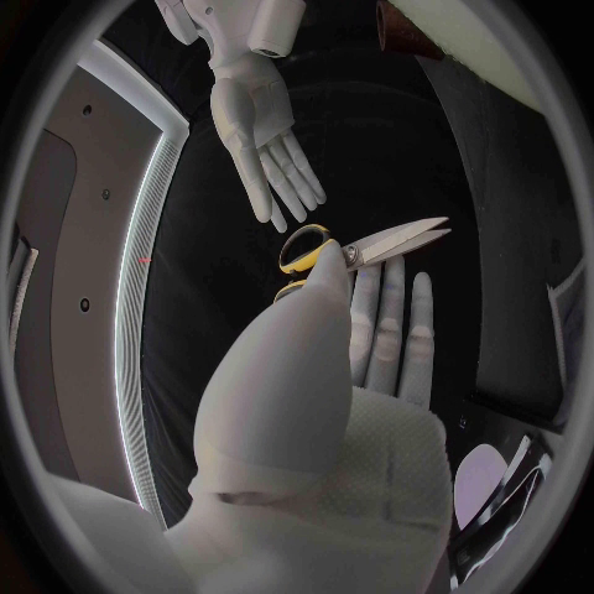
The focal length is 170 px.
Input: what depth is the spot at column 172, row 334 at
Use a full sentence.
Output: The camera depth at the spot at column 172, row 334 is 0.722 m.
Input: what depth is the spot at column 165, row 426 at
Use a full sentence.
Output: The camera depth at the spot at column 165, row 426 is 0.691 m.
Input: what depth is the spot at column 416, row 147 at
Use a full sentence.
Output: The camera depth at the spot at column 416, row 147 is 0.422 m.
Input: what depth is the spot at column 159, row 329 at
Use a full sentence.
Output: The camera depth at the spot at column 159, row 329 is 0.779 m.
